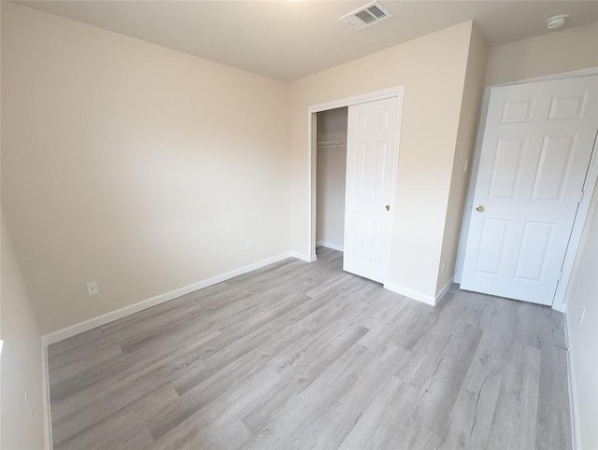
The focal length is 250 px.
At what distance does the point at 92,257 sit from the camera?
2.21 metres

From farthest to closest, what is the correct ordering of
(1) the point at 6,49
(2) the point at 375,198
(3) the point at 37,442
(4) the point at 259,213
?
(4) the point at 259,213, (2) the point at 375,198, (1) the point at 6,49, (3) the point at 37,442

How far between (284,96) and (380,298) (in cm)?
291

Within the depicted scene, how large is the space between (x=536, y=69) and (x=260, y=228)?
3.34 metres

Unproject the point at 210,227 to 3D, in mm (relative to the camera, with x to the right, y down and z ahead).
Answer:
(-1045, 28, 2971)

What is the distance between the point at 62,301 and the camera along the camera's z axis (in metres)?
2.11

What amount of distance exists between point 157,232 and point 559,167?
387 cm

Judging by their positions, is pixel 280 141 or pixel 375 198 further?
pixel 280 141

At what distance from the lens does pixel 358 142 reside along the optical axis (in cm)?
293

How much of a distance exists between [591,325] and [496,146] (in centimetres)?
174

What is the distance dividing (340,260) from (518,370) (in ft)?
7.69

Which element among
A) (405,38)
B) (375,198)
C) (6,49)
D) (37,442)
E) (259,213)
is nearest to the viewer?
(37,442)

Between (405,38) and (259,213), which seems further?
(259,213)

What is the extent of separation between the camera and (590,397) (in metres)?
1.27

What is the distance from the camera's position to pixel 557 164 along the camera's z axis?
7.54ft

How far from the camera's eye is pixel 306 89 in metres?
3.29

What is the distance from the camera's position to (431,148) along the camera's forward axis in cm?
234

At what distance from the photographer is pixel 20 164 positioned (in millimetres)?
1820

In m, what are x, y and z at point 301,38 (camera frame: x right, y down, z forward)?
(0.02, -1.68, 2.27)

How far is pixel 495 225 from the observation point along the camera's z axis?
2.64m

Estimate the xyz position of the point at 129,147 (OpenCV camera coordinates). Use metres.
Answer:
(-1.53, -0.70, 2.27)

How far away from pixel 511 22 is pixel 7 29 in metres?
3.71

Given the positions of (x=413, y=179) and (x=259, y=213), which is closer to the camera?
(x=413, y=179)
